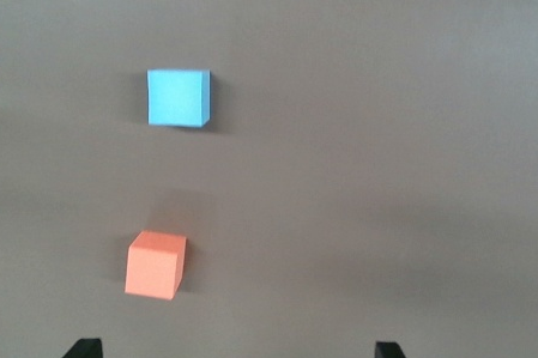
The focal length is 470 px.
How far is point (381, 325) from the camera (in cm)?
66.2
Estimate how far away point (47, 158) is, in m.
0.598
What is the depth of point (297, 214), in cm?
61.9
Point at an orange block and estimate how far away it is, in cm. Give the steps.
Position in the image: (155, 256)
Endpoints: (152, 296), (159, 233)
Span in the image = √((159 - 152)² + (296 - 233)²) = 63 px
Physical span ≈ 8.3 cm
Distance = focal length · physical span / span in the image = 470 · 8.3 / 63 = 61.9 cm
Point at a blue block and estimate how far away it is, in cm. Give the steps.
Position in the image: (179, 92)
Endpoints: (179, 70), (179, 126)
Span in the image = 126 - 70 = 56 px
Physical span ≈ 6.2 cm
Distance = focal length · physical span / span in the image = 470 · 6.2 / 56 = 52.0 cm
